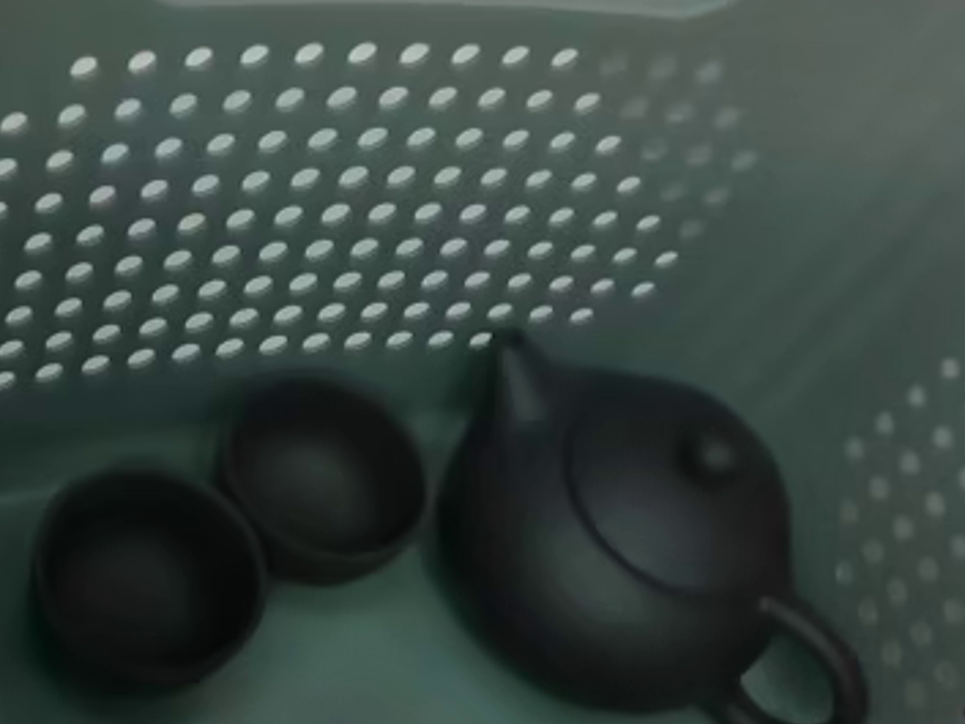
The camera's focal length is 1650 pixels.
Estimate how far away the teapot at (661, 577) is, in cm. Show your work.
True size ≈ 7.0 cm
Endpoints: (620, 709), (717, 402)
Size in pixels = √((717 - 620)² + (709 - 402)²) = 322 px
Depth = focal length · true size / size in pixels = 1650 · 7.0 / 322 = 35.9 cm
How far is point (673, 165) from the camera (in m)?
0.34
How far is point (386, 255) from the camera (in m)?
0.34
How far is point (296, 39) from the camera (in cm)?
28.4
